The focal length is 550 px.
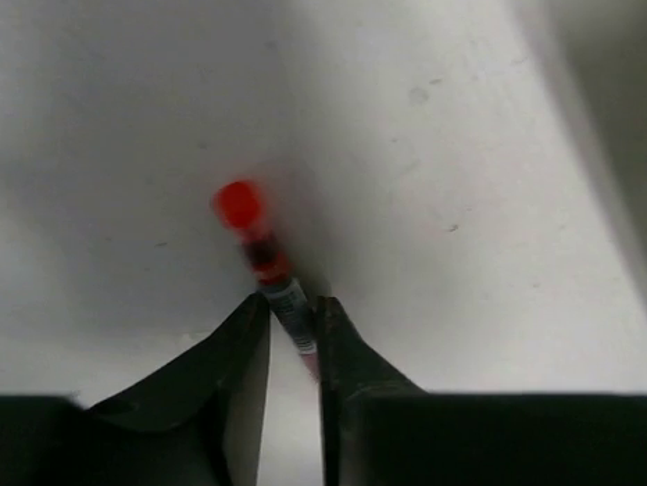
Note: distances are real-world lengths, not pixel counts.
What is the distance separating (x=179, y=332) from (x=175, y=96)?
7.5 centimetres

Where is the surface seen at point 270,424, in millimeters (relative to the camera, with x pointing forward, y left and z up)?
(198, 20, -66)

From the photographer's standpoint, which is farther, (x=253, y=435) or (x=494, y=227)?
(x=494, y=227)

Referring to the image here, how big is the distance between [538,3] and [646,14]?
2.2 cm

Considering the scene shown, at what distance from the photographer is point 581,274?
158 millimetres

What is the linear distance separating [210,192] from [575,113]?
79mm

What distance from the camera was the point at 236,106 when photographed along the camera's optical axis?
10.4 centimetres

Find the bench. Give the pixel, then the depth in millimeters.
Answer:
[46,117], 99 millimeters

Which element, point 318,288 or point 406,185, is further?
point 318,288

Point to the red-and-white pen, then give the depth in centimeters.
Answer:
(264,253), 13.1 centimeters

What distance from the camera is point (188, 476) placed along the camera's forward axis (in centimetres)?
5.4

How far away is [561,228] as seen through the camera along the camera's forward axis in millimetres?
142

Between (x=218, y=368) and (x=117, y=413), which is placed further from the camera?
(x=218, y=368)

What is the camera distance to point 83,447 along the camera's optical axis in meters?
0.038

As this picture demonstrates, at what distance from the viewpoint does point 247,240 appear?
12.8 cm

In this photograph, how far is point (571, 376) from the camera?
0.205m

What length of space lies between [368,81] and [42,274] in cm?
8.8

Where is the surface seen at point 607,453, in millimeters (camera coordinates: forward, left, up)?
(32, -17, -12)

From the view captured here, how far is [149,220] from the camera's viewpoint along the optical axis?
121mm
